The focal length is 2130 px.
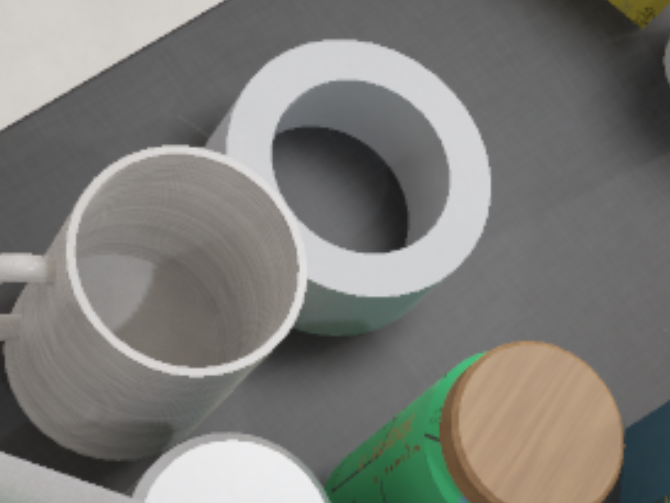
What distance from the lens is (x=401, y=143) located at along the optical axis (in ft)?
2.959

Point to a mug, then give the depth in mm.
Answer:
(158,285), 861 mm

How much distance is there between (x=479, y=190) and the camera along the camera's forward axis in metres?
0.873

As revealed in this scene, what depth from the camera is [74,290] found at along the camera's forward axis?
737 millimetres

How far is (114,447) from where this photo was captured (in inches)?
32.22

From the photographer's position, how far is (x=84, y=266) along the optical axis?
0.853m

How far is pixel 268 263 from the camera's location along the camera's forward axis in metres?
0.797

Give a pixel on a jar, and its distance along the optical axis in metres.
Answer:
[477,472], 0.723 metres

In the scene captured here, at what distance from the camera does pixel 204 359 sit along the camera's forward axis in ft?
2.808
